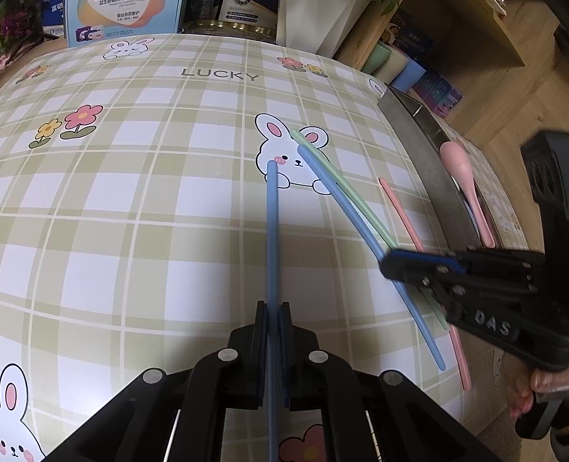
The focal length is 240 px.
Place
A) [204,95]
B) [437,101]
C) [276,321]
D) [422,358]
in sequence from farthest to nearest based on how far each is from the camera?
[437,101], [204,95], [422,358], [276,321]

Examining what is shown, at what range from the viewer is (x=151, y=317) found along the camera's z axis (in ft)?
0.35

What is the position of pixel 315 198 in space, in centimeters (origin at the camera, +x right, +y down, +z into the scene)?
(2.4, -2.5, 18.3)

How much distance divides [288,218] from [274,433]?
0.14 m

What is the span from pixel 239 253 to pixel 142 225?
0.206ft

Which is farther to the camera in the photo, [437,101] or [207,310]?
[437,101]

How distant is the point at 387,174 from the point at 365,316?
0.16 m

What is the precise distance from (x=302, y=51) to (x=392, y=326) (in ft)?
1.47

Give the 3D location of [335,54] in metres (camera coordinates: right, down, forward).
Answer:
(0.117, -0.394, 0.428)

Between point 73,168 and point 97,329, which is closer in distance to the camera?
point 97,329

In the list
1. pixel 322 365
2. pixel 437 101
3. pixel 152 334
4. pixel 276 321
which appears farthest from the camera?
pixel 437 101

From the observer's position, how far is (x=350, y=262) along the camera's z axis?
6.50 inches

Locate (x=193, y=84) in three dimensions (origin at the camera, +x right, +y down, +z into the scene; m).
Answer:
(-0.094, -0.158, 0.213)

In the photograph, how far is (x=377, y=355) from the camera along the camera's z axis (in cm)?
13.8

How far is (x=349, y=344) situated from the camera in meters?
0.14

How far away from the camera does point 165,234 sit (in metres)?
0.13

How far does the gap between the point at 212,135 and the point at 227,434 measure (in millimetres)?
207

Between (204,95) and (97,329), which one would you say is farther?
(204,95)

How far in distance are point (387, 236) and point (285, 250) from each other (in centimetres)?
9.3

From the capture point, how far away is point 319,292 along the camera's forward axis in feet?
0.48

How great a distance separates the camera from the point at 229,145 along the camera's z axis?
0.18 metres

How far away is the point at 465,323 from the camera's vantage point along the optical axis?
84 millimetres

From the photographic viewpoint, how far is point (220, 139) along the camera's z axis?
0.18 metres
